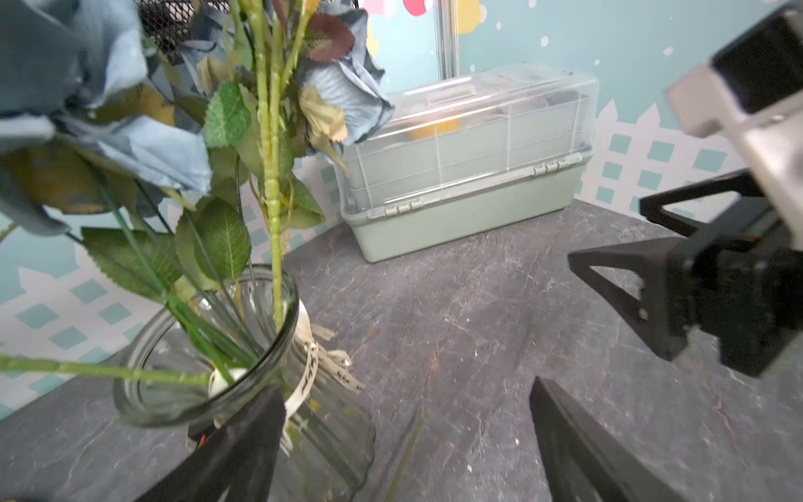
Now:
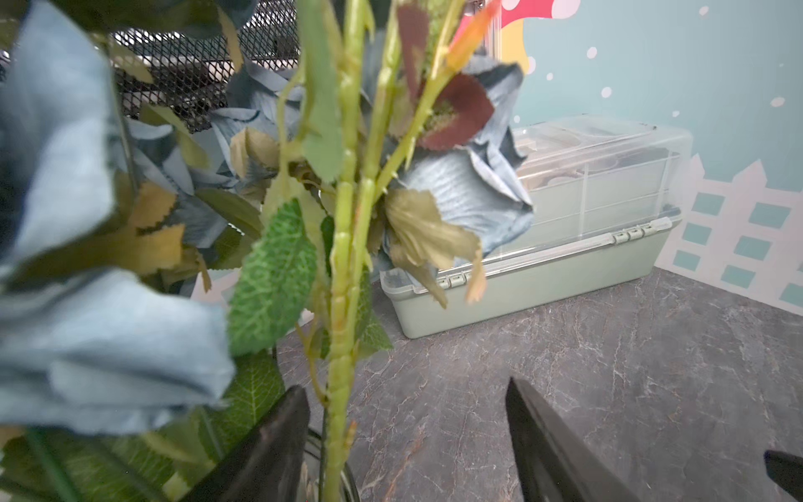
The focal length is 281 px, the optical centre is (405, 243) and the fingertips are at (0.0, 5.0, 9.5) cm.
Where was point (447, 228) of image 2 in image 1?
[328, 108]
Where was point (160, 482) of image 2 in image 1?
[173, 278]
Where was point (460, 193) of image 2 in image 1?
[342, 92]
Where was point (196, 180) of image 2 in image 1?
[175, 93]
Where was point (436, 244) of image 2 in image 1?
[325, 120]
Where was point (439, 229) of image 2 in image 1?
[325, 110]
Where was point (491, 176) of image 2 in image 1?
[356, 80]
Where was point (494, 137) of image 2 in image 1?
[359, 56]
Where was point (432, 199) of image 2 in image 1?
[317, 90]
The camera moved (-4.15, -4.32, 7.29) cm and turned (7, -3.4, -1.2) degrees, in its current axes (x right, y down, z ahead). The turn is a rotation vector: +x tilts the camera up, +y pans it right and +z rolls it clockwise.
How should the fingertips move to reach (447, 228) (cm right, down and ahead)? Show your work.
Match in image 1: (328, 108)
Lens distortion: small
With the camera's turn undone = (328, 108) rotated by (-7, 3.4, 1.2) degrees = (351, 148)
Disparity in x = 351 - 447 = -96 px
Pixels from centre = 351 - 405 = -54 px
Depth = (focal length * move right - pixels from centre * move ahead) / disparity = (281 * (-4.15) - (-54) * 7.29) / (-96) = (-1166.15 - (-393.66)) / (-96) = -772.49 / (-96) = 8.0 cm
Right of the camera = (x - centre x) * depth / focal length = (447 - 405) * 8.0 / 281 = 1.2 cm
Down from the camera = (y - centre y) * depth / focal length = (228 - 243) * 8.0 / 281 = -0.4 cm
From the fingertips = (right, down, depth) - fingertips = (1.2, -0.4, 8.0) - (0.0, 5.0, 9.5) = (1.2, -5.4, -1.5) cm
Would the fingertips close on that exact spot? no
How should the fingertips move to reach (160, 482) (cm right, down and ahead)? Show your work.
Match in image 1: (173, 278)
Lens distortion: small
With the camera's turn undone = (173, 278) rotated by (-7, 3.4, 1.2) degrees = (194, 306)
Disparity in y = 306 - 482 = -176 px
Pixels from centre = 306 - 243 = 63 px
Depth = (focal length * move down - pixels from centre * move ahead) / disparity = (281 * (-4.32) - 63 * 7.29) / (-176) = (-1213.92 - 459.27) / (-176) = -1673.19 / (-176) = 9.5 cm
Right of the camera: about -8.3 cm
Down from the camera: about 7.6 cm
From the fingertips = (right, down, depth) - fingertips = (-8.3, 7.6, 9.5) - (0.0, 5.0, 9.5) = (-8.3, 2.6, 0.0) cm
Would the fingertips close on that exact spot? no
